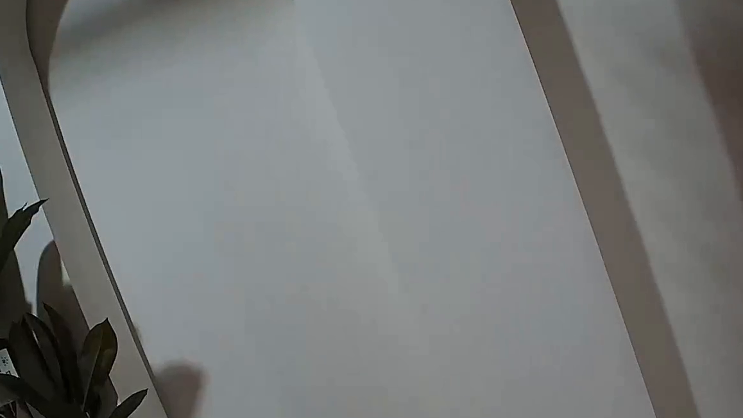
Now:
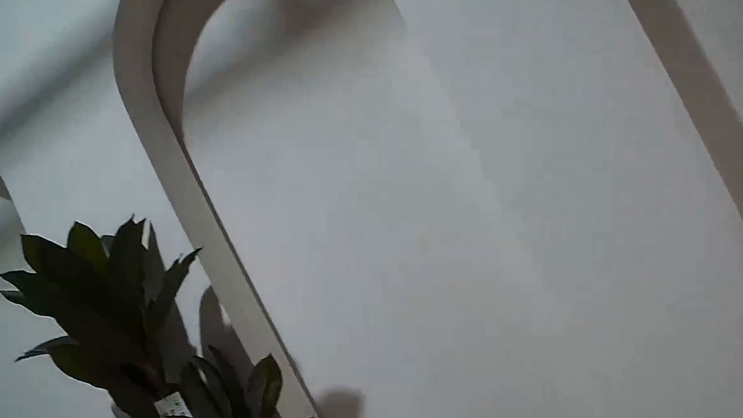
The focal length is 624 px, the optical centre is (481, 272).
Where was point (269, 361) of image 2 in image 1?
[105, 327]
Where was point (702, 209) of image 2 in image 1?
[559, 225]
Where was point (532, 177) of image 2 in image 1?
[400, 172]
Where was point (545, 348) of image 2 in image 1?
[396, 342]
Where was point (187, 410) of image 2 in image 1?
[13, 369]
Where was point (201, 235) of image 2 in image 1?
[50, 186]
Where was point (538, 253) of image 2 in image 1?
[397, 248]
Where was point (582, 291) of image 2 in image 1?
[436, 291]
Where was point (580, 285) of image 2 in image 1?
[435, 284]
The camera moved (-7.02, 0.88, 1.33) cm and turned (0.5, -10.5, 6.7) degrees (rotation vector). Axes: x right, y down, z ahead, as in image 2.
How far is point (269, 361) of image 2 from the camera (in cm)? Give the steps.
In image 1: (105, 327)
Lens distortion: too large to triangulate
Estimated depth ~ 156.1 cm
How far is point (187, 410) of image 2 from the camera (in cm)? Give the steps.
In image 1: (13, 369)
Lens distortion: too large to triangulate
Estimated depth ~ 155.2 cm
